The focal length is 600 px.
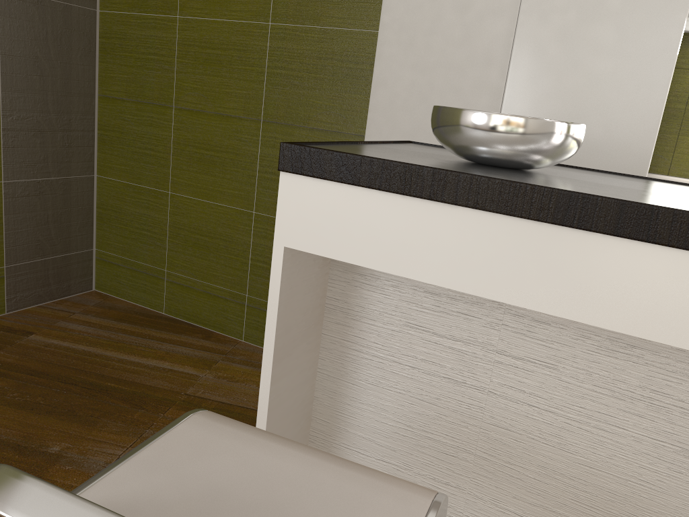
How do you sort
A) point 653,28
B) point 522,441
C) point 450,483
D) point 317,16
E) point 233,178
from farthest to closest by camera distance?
point 233,178, point 317,16, point 653,28, point 450,483, point 522,441

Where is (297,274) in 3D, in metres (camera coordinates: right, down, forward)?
(-0.10, 0.03, 1.22)

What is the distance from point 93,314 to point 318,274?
218 cm

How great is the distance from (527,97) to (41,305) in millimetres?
2561

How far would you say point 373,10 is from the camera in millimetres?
2369

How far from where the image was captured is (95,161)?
10.6 ft

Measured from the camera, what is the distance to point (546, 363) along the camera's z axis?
1163mm

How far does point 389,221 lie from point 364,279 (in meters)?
0.30

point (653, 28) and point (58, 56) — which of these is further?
point (58, 56)

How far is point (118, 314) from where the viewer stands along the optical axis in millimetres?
3112

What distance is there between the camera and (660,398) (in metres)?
1.08

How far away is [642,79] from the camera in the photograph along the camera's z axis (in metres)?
2.00

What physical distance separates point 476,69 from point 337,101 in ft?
1.96

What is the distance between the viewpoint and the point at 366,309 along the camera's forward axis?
52.1 inches

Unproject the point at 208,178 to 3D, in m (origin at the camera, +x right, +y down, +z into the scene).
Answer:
(-0.66, -0.39, 2.89)

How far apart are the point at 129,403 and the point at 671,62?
227 cm

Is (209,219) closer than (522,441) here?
No

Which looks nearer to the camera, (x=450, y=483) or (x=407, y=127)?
(x=450, y=483)

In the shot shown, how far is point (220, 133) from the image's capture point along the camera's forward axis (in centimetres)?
282

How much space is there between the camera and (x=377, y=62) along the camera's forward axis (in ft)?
7.89

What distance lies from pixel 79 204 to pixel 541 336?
2.74 meters

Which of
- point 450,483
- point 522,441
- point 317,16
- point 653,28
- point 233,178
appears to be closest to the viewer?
point 522,441

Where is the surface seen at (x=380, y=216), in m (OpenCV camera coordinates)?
(0.06, -0.07, 1.04)
